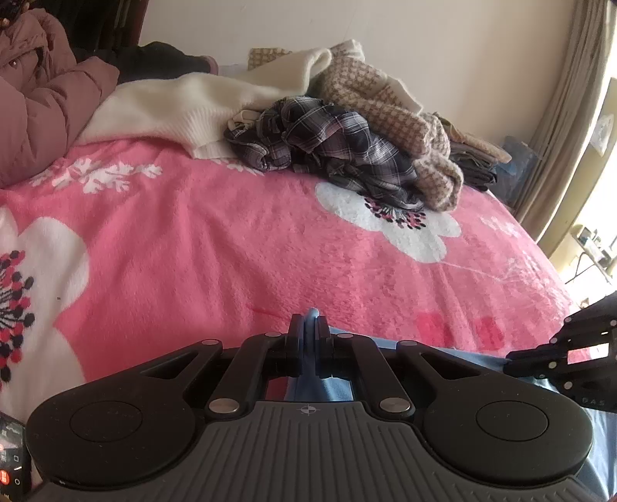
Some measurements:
The camera is separated from the surface at 421,371 by 0.071 metres.
The depth of the surface at 359,114 is 0.324 metres.
Measured point to point, the surface at 140,120 and the surface at 461,336 are 0.422 metres apart.
Measured from the camera, the closer of the surface at 461,336 and the surface at 537,350 is the surface at 537,350.
